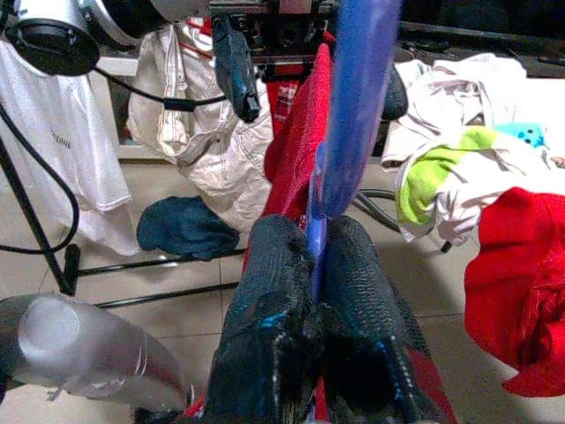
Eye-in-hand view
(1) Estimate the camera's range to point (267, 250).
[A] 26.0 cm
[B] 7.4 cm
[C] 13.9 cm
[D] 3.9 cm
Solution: [B]
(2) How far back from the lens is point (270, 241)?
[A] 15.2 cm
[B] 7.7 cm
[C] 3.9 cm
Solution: [B]
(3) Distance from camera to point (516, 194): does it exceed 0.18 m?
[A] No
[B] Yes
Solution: [B]
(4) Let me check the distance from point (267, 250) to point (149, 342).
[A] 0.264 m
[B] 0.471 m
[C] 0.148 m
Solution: [B]
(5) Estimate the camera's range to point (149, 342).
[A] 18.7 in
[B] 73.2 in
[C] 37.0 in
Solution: [A]
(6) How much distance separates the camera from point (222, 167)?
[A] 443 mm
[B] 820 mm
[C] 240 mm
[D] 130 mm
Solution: [B]
